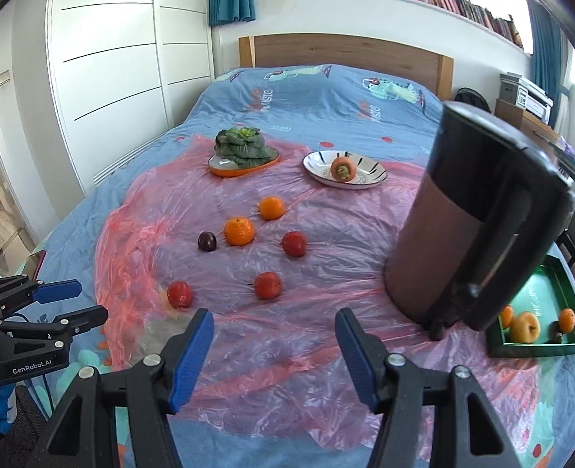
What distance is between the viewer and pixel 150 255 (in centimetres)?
32.8

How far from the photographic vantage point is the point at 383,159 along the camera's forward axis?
601mm

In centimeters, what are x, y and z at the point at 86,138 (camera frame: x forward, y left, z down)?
(73.6, 88.2, -45.2)

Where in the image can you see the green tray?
(535, 345)

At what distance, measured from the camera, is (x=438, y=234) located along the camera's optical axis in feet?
0.66

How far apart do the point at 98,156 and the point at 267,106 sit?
0.84 m

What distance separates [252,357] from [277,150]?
1.625ft

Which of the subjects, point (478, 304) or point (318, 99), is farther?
point (318, 99)

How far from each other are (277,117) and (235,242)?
2.553 feet

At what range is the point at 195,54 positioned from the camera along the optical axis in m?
1.32

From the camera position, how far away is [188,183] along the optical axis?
48.4 centimetres

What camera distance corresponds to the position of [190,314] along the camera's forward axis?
0.856 ft

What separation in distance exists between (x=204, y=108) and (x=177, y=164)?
2.342ft

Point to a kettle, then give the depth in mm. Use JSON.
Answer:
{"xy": [473, 237], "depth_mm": 169}

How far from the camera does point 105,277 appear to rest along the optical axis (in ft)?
0.94

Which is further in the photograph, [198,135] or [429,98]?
[429,98]

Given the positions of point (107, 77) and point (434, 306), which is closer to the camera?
point (434, 306)

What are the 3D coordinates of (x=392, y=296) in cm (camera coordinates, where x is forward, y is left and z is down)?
(28.6, -13.7, 7.9)

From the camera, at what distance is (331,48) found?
1299mm
